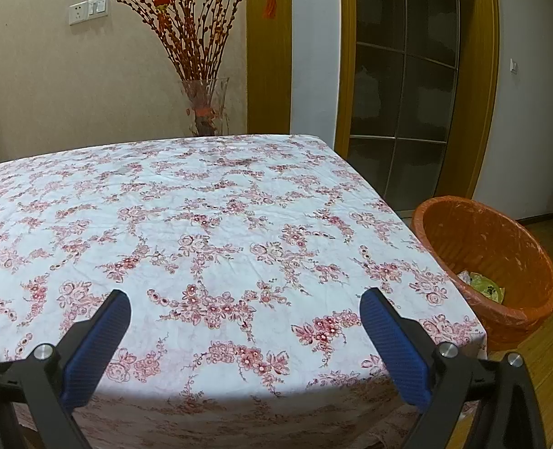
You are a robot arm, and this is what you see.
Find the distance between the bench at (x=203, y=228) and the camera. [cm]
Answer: Around 30.4 cm.
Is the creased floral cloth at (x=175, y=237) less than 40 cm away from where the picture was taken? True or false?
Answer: True.
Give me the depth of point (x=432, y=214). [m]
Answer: Around 0.414 m.
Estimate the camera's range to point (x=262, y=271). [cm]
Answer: Around 25.4 cm.
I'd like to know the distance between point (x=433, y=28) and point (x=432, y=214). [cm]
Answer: Around 144.5 cm.
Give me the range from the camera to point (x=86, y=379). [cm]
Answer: Around 6.0 cm.
